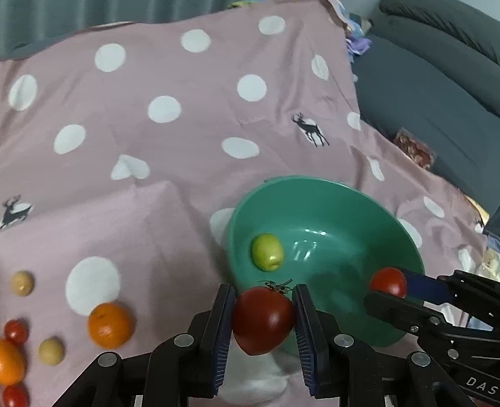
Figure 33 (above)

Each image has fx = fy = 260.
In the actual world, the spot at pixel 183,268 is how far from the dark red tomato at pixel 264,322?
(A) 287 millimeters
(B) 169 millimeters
(B)

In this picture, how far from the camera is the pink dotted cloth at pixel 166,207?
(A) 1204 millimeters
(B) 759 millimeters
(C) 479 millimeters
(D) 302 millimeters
(D)

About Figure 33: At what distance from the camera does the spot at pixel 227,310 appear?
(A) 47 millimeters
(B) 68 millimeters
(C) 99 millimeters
(C)

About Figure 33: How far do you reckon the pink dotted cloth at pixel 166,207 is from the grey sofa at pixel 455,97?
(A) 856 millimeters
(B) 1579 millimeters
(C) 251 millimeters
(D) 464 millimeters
(A)

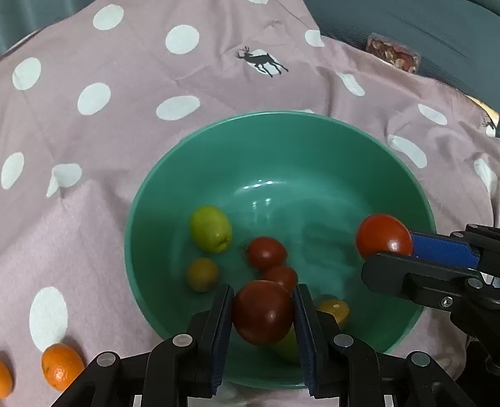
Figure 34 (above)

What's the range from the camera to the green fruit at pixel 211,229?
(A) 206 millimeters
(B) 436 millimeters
(A)

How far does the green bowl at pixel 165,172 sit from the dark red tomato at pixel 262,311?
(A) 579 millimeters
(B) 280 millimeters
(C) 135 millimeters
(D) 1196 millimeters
(C)

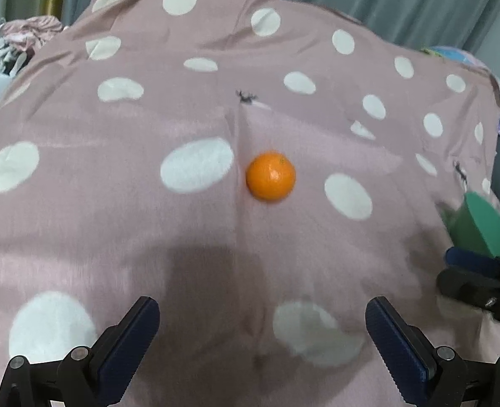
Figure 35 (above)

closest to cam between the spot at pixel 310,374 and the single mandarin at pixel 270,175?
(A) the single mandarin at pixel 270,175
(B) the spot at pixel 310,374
(B)

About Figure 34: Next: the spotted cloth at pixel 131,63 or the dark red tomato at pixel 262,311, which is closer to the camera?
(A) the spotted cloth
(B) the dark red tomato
(B)

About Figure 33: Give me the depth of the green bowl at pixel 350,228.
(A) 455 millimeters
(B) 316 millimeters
(B)

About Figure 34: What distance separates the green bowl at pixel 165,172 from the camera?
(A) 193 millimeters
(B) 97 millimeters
(A)

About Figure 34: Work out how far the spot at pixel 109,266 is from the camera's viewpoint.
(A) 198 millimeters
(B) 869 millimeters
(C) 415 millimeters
(A)

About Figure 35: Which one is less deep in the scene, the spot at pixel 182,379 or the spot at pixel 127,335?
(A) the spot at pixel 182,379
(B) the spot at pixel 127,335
(B)

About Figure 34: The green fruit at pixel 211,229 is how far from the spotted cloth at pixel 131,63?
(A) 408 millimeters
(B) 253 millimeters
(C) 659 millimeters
(A)

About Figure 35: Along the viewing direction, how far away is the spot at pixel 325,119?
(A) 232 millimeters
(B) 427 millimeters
(B)

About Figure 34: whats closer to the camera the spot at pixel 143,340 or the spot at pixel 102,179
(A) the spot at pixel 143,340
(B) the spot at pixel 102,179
(A)

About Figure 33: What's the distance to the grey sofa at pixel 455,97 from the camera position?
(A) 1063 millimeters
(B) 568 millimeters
(B)

